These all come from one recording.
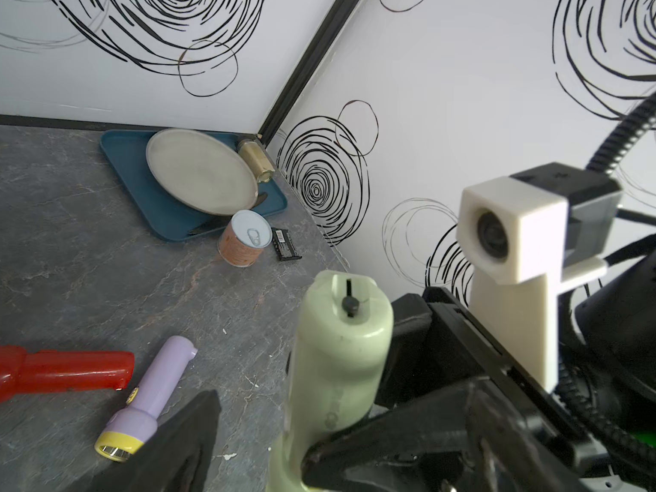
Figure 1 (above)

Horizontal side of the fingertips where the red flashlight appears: left
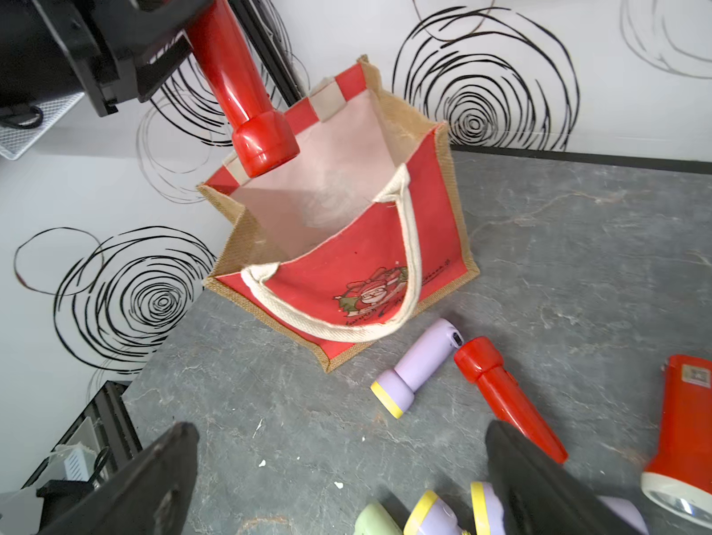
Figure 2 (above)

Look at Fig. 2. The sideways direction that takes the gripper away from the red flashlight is left.
